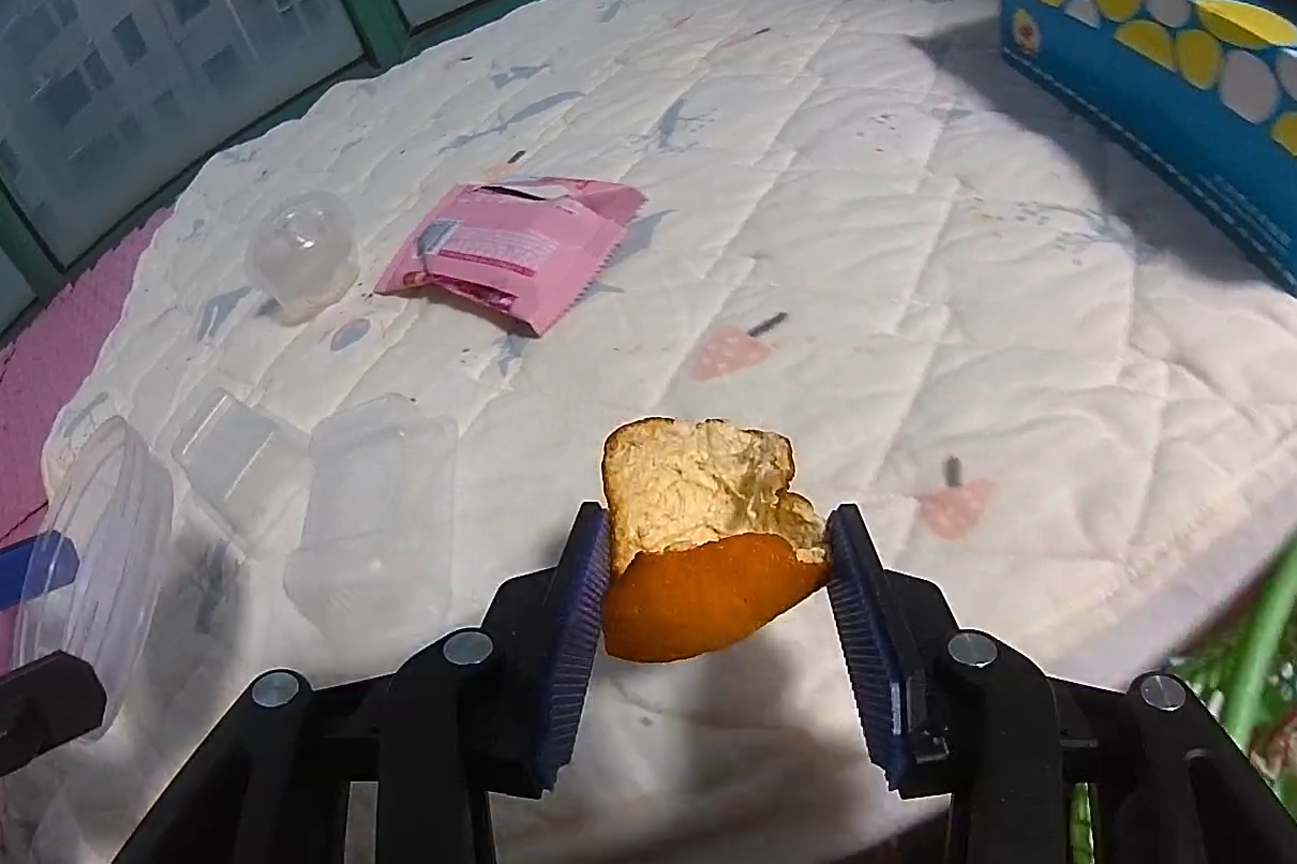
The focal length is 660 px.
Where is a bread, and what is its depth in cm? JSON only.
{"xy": [703, 553], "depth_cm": 10.5}
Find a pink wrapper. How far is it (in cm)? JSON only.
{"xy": [516, 248], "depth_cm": 25.8}
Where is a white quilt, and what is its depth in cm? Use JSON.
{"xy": [875, 178], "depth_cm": 26.9}
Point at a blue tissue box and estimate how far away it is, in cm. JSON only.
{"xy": [1239, 92], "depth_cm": 15.8}
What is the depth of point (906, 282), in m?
0.225
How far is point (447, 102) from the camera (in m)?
0.459
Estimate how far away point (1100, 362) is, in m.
0.183
